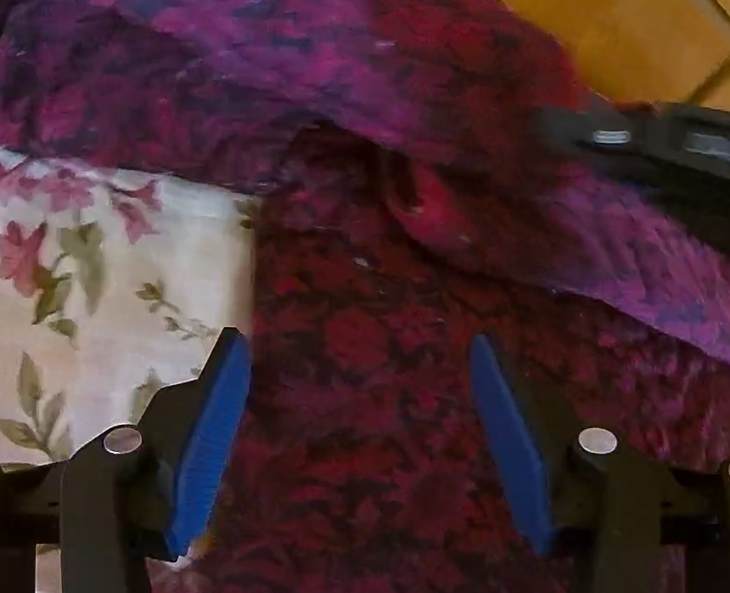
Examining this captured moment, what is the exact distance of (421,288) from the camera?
0.166 m

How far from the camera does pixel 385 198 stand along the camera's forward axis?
6.84 inches

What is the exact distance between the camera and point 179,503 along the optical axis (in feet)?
0.232

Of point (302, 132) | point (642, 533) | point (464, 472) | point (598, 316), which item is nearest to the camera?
point (642, 533)

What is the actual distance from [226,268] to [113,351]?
4.5 centimetres

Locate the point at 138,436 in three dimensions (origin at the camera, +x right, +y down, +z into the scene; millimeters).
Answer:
(-37, 24, 79)

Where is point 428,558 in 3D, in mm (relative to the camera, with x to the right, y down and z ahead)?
(16, 69, 124)

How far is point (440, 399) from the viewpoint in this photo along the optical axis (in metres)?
0.150

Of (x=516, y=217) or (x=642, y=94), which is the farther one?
(x=642, y=94)

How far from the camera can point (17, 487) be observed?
68 mm

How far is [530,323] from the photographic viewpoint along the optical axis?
0.611 ft

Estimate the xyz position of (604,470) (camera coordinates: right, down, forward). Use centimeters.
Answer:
(3.5, 2.7, 6.9)

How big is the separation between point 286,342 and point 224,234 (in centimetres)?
4.7

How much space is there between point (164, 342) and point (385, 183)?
9.0 cm

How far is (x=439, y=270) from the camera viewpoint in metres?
0.174

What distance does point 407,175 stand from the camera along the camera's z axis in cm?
17.2

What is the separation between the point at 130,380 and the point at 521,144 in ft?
0.497

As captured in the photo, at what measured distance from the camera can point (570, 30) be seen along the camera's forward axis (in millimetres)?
419

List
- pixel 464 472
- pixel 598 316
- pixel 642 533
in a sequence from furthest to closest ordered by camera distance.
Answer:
pixel 598 316
pixel 464 472
pixel 642 533

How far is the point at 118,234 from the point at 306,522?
0.317 feet

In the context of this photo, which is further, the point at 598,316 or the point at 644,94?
the point at 644,94

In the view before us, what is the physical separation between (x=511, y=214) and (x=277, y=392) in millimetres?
106
